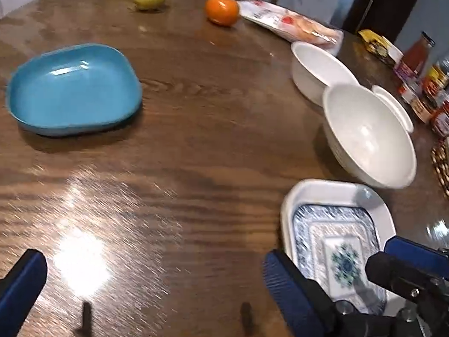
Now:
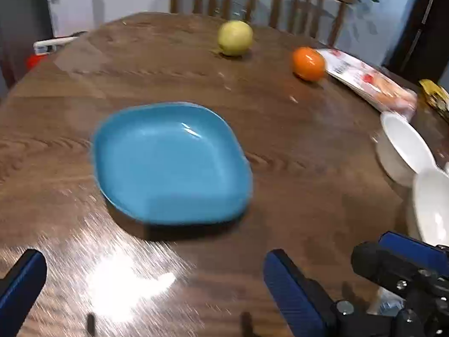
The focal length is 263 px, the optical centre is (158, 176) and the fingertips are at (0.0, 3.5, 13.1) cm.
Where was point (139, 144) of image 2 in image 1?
[51, 81]
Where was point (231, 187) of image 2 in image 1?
[124, 101]
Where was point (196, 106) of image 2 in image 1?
[98, 45]
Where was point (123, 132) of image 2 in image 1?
[36, 73]
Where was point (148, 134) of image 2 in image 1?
[58, 72]
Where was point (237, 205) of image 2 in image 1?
[127, 111]
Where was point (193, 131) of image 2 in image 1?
[94, 65]
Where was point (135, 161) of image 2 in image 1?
[45, 93]
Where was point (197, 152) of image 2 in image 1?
[98, 81]
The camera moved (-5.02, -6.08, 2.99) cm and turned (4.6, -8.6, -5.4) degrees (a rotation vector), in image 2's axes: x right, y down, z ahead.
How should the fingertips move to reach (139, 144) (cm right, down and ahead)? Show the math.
Match in image 1: (51, 81)
Lens distortion: too large to triangulate
Depth ≈ 25.0 cm
Right of the camera = (x - centre x) · depth / focal length = (139 - 158) · 25.0 / 263 = -1.8 cm
Down from the camera = (y - centre y) · depth / focal length = (144 - 176) · 25.0 / 263 = -3.0 cm
Offset = (right, down, depth) - fingertips = (-1.8, -3.0, 25.0) - (0.0, 3.5, 13.1) = (-1.8, -6.5, 11.9) cm
Between the fingers? no
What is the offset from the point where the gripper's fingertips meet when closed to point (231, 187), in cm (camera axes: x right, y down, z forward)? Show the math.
Match in image 1: (124, 101)
Lens distortion: small
With the camera's turn undone = (124, 101) rotated by (-4.6, 8.6, 5.4) degrees = (170, 123)
Shift in y = 123 - 187 = -64 px
Pixels from centre = 123 - 176 = -53 px
Depth = (focal length · move down - pixels from centre · move ahead) / shift = (263 · (-6.08) - (-53) · 2.99) / (-64) = (-1599.04 - (-158.47)) / (-64) = -1440.57 / (-64) = 22.5 cm
Right of the camera ≈ 6.5 cm
Down from the camera ≈ 1.0 cm
Offset = (right, down, depth) - fingertips = (6.5, 1.0, 22.5) - (0.0, 3.5, 13.1) = (6.5, -2.5, 9.4) cm
Between the fingers? no
